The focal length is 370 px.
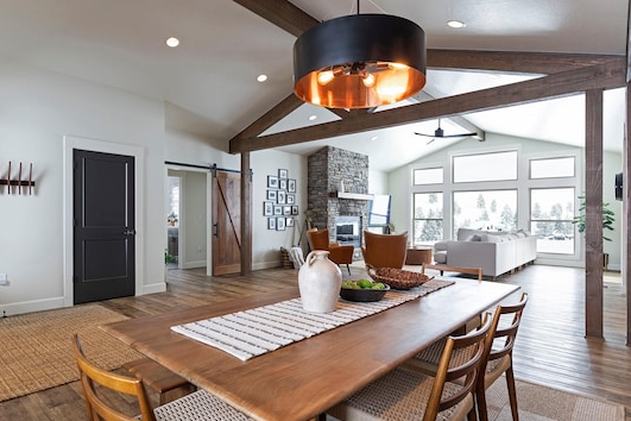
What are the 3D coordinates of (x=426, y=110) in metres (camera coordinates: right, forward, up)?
(1.45, 5.07, 1.33)

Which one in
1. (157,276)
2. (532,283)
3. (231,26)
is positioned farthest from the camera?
(532,283)

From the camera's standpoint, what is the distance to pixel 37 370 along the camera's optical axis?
269 cm

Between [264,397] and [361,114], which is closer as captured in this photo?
[264,397]

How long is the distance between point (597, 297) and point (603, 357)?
69 centimetres

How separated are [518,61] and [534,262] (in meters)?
6.75

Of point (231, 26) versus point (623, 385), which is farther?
point (231, 26)

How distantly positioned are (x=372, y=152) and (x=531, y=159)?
154 inches

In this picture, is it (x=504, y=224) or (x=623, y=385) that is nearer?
(x=623, y=385)

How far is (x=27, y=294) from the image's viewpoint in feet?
13.8

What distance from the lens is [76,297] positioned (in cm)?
461

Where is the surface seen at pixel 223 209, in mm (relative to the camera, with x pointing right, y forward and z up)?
(-1853, 7420, 11)

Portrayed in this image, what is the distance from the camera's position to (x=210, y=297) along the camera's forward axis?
518cm

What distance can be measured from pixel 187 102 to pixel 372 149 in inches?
222

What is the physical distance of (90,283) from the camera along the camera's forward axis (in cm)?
475

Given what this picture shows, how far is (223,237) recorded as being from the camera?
24.4 feet

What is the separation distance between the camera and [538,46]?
388 cm

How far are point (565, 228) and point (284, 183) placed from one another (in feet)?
22.1

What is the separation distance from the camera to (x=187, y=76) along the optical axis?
5.10 metres

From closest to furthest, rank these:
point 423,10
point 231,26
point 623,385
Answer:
point 623,385, point 423,10, point 231,26

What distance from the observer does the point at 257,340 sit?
1367 millimetres

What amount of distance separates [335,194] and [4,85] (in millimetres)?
6603

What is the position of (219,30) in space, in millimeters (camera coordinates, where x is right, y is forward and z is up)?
(-1119, 4275, 2079)
